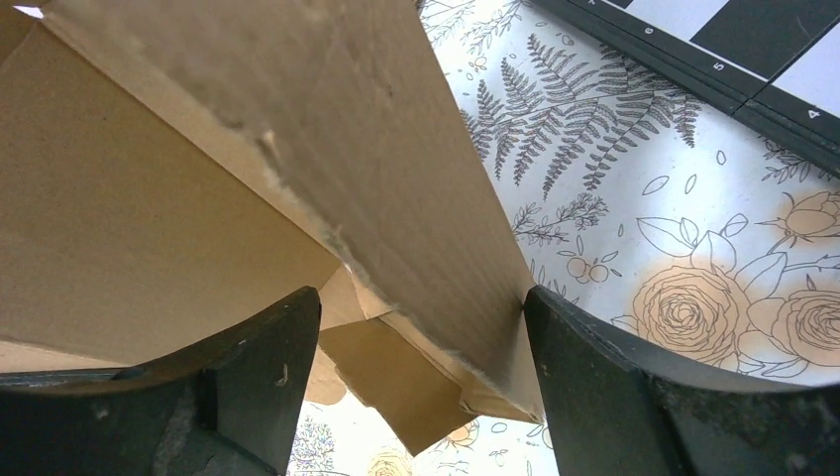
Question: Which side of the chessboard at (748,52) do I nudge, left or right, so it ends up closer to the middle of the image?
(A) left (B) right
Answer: B

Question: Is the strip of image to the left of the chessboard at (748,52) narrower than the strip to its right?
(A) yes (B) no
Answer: B

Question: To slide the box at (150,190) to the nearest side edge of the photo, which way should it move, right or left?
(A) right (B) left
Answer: B

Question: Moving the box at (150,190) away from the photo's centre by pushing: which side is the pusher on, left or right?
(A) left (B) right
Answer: B

